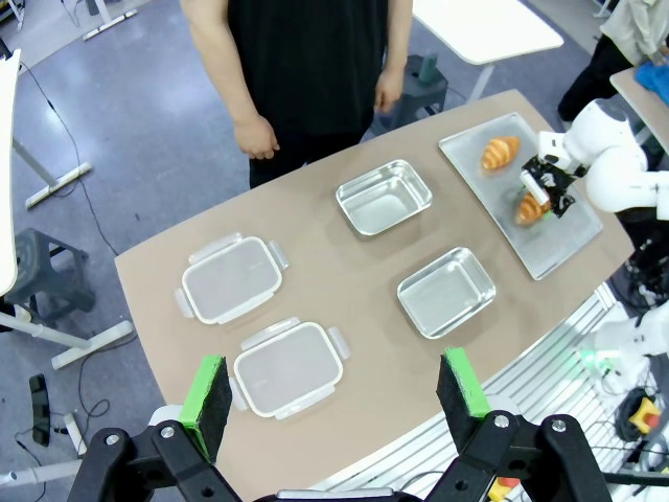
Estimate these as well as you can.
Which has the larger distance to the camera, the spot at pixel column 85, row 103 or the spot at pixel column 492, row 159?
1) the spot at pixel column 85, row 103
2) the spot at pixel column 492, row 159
1)
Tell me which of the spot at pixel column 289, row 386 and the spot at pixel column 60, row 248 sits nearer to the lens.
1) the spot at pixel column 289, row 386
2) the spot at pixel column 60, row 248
1)
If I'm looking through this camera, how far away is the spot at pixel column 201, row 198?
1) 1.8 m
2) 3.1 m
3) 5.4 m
1)
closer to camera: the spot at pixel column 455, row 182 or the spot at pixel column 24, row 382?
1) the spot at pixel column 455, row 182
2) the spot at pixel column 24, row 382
1)
